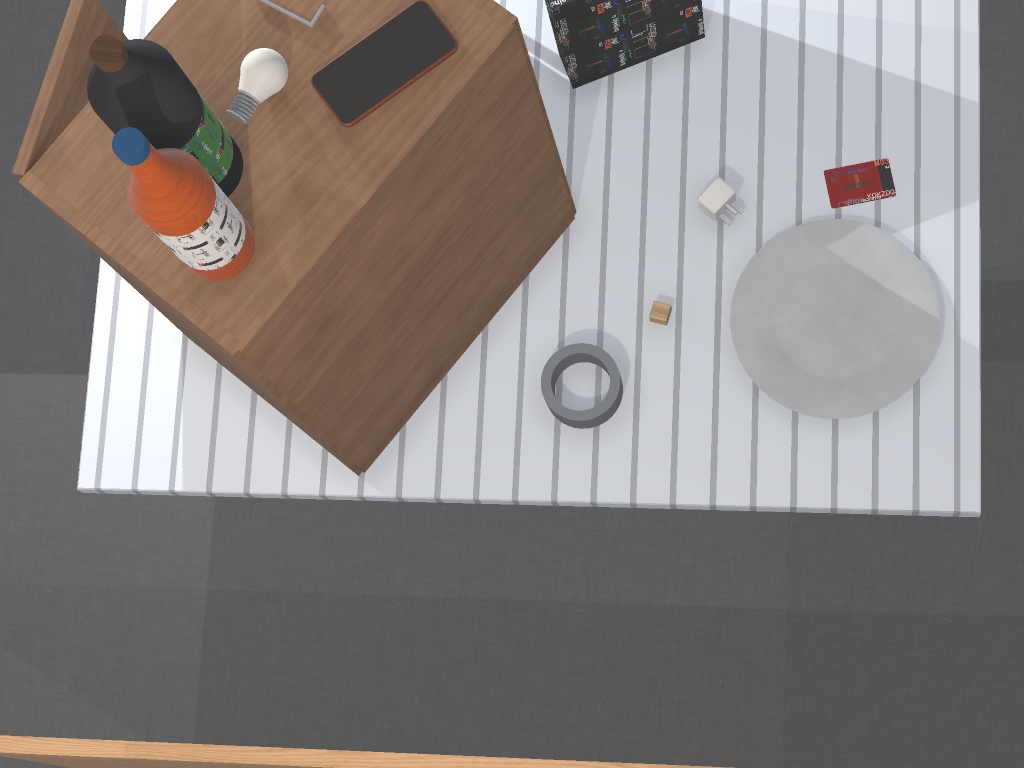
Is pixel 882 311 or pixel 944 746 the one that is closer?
pixel 882 311

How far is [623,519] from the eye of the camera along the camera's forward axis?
11.609 feet

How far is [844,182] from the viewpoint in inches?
105.38

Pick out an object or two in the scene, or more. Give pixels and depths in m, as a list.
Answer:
- charger (718, 201): 2.653 m
- phone (384, 63): 2.101 m

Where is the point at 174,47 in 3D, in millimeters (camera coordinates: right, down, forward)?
(-355, -354, 2145)

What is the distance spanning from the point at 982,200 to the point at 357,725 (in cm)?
142.7

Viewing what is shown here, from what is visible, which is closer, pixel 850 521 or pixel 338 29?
pixel 338 29

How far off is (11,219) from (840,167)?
178.2 centimetres

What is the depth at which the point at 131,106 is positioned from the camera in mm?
1855

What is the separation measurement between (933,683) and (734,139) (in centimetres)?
115.4

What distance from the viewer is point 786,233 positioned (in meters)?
2.655

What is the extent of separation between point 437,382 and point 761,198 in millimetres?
491

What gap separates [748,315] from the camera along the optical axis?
263.9 cm

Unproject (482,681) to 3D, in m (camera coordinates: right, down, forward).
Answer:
(-0.051, 0.511, 3.503)

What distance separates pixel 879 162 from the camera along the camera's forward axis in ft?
8.783

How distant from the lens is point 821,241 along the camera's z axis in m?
2.651

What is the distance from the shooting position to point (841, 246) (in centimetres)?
264.7

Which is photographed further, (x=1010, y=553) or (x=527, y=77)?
(x=1010, y=553)
